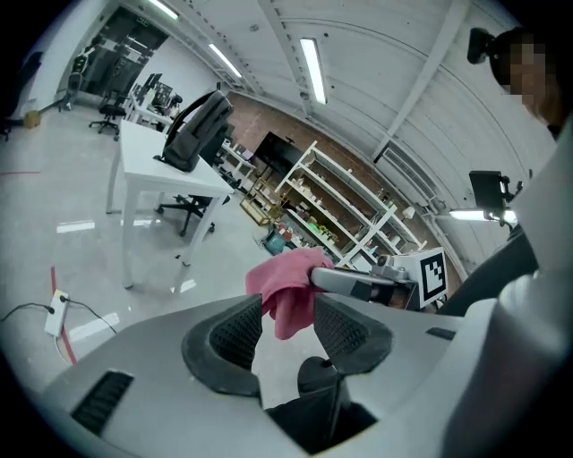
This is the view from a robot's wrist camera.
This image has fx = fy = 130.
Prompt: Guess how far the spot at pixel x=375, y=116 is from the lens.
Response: It's roughly 67.9in from the lens.

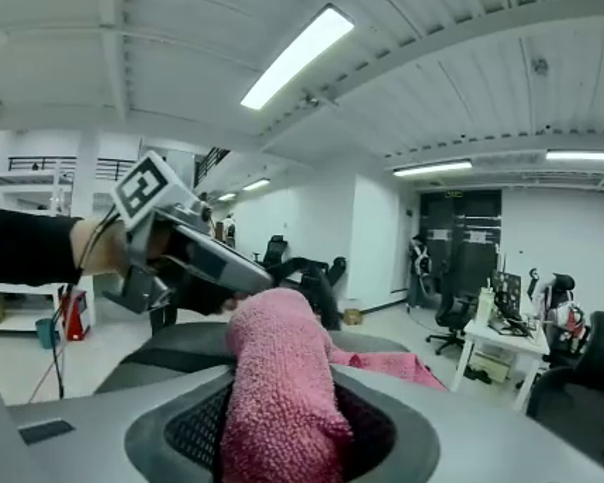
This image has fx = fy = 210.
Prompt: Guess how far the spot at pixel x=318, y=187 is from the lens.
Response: It's roughly 162.4in from the lens.

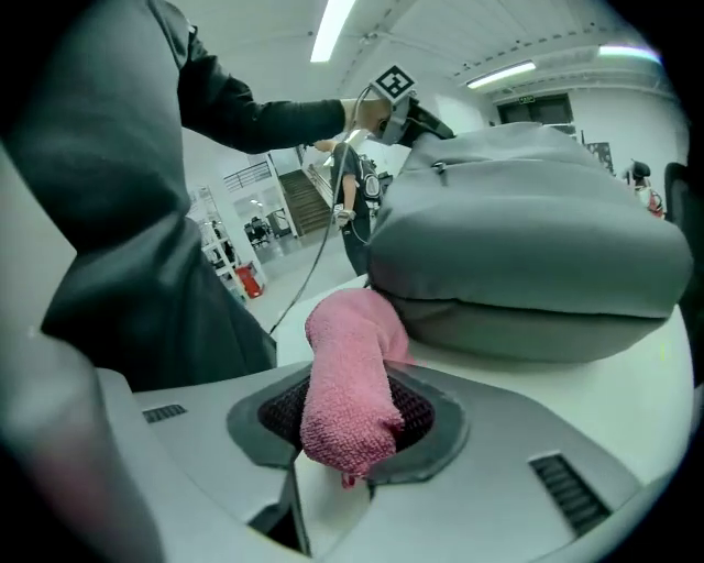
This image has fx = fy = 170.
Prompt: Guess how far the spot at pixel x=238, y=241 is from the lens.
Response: It's roughly 100.7in from the lens.

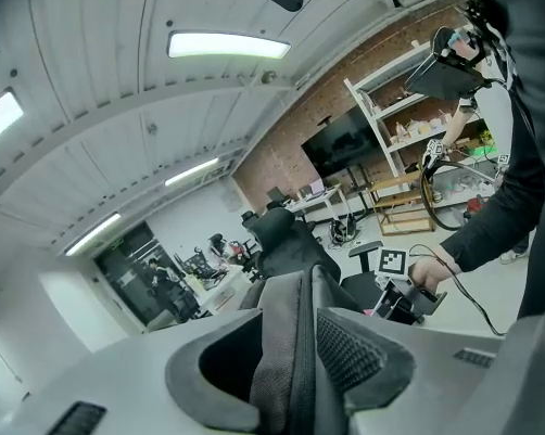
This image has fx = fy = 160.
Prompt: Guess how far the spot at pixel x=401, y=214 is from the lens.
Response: It's roughly 74.7in from the lens.

